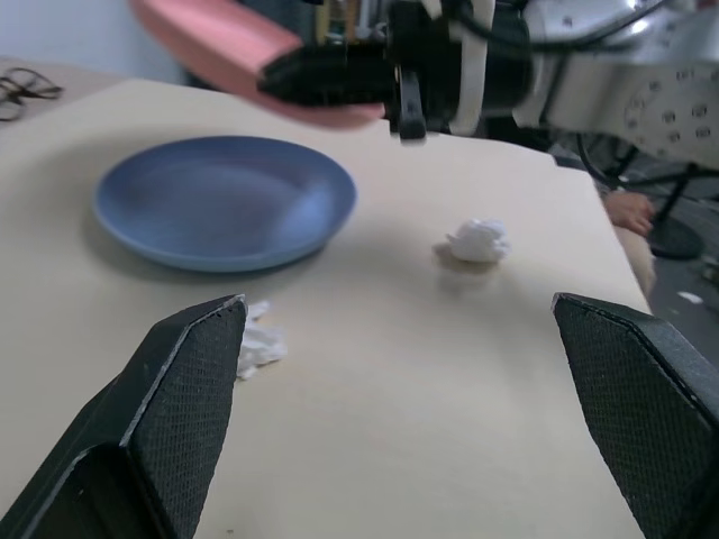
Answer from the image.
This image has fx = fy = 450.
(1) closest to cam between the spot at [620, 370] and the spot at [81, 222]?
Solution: the spot at [620, 370]
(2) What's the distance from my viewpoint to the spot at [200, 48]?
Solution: 25.2cm
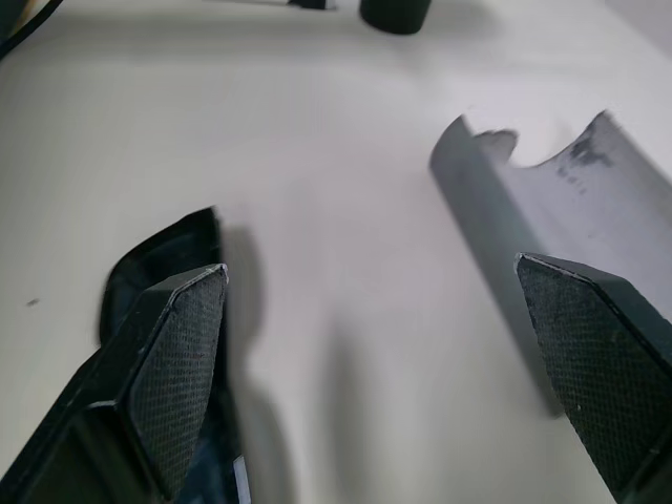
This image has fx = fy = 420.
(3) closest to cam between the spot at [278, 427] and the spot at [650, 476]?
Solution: the spot at [650, 476]
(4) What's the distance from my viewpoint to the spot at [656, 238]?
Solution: 23.1cm
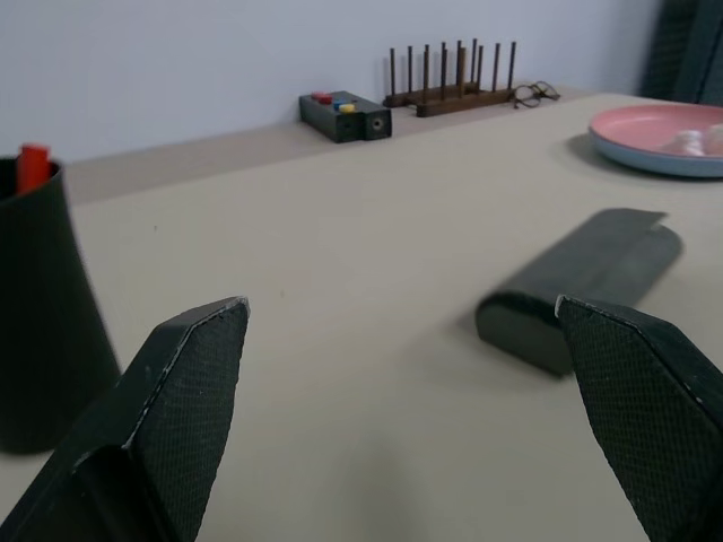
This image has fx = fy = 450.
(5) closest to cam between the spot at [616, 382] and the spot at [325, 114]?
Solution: the spot at [616, 382]
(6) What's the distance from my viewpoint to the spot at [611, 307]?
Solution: 8.6cm
